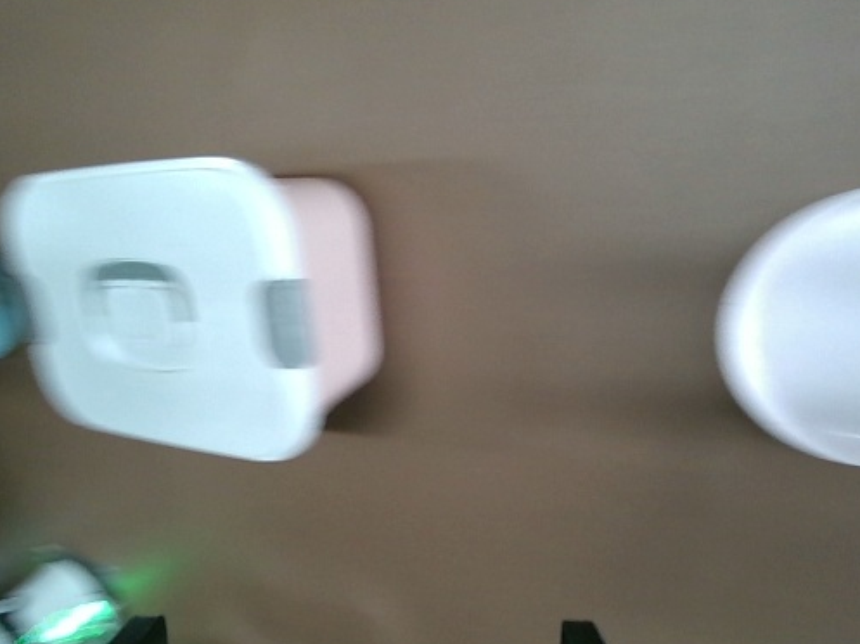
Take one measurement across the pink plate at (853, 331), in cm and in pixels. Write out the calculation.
Real size ≈ 18.1 cm
Edge pixels: (840, 194), (840, 463)
Size in pixels = 463 − 194 = 269 px
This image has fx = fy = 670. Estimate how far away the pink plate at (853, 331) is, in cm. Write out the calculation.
Distance from the camera = focal length × real size ÷ size in pixels = 670 × 18.1 ÷ 269 = 45.1 cm
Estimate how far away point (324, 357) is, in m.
0.531
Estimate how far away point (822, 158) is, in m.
0.422
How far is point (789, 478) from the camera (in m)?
0.495
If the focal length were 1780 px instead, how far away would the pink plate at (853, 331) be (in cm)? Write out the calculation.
Distance from the camera = focal length × real size ÷ size in pixels = 1780 × 18.1 ÷ 269 = 119.8 cm
